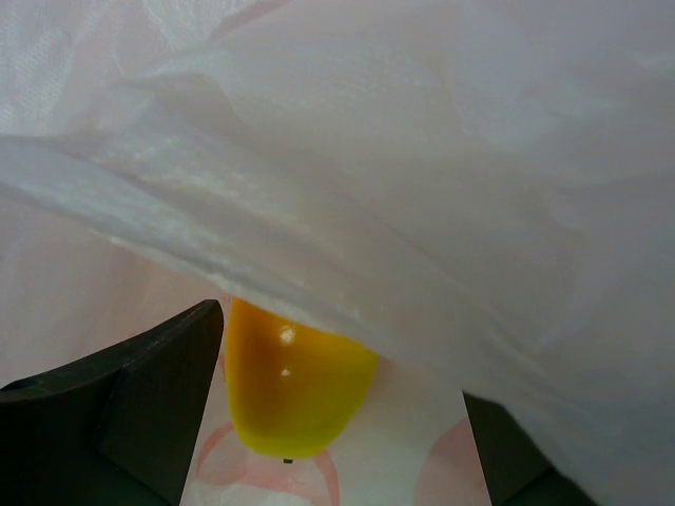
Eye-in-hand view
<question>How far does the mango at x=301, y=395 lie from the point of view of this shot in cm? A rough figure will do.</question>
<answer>roughly 16 centimeters</answer>
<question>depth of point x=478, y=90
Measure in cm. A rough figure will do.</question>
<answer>roughly 20 centimeters</answer>
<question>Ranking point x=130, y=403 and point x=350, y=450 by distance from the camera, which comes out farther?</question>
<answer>point x=350, y=450</answer>
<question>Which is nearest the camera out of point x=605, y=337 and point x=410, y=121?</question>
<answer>point x=605, y=337</answer>
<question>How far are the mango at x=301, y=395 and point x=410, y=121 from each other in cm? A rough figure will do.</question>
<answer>roughly 14 centimeters</answer>
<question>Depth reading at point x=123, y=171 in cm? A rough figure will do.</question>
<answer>roughly 25 centimeters</answer>
